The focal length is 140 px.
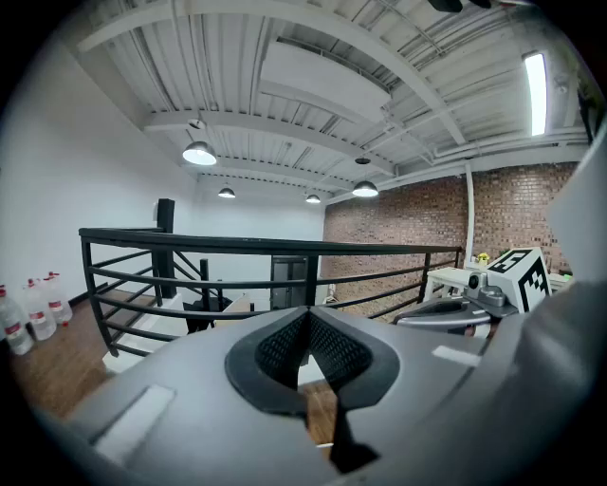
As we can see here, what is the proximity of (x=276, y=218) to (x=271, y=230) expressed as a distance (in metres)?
0.500

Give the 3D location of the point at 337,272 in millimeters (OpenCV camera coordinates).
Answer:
(1299, 1264, 5481)

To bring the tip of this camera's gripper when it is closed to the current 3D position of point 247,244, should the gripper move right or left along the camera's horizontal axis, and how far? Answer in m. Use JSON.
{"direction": "left", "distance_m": 0.262}

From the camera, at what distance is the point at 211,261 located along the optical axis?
477.8cm

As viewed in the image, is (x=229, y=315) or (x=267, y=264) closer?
(x=229, y=315)

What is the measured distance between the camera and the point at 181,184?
10.113ft

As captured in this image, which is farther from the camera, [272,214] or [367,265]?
[272,214]

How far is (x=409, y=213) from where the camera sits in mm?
2871

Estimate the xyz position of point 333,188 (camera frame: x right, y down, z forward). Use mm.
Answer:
(1228, -2217, 5755)

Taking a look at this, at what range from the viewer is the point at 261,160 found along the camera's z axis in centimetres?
352.0

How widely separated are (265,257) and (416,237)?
5.132 metres

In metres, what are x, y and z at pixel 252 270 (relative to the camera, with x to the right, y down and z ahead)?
(-2.071, 1.175, 5.504)

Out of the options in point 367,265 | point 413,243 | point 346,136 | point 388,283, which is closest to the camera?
point 346,136

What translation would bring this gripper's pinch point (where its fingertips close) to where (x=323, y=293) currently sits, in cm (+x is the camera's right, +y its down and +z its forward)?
(86.6, 230.1, 598.9)

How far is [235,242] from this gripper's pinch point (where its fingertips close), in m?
0.572

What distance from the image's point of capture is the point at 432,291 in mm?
970

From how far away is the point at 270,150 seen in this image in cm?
300.5

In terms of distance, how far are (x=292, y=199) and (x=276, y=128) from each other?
3.832m

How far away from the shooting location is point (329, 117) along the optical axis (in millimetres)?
1876

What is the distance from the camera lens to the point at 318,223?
6.449m

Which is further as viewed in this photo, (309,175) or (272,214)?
(272,214)

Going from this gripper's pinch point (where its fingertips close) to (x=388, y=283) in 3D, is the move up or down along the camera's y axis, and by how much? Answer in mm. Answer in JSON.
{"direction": "down", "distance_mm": 1058}

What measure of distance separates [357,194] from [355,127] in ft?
4.066

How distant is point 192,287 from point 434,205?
3.772 meters

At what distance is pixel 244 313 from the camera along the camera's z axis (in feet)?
2.156

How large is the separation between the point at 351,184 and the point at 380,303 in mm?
3966

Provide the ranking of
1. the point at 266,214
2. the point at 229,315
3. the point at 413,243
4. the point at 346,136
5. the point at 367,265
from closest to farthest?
the point at 229,315, the point at 346,136, the point at 413,243, the point at 367,265, the point at 266,214
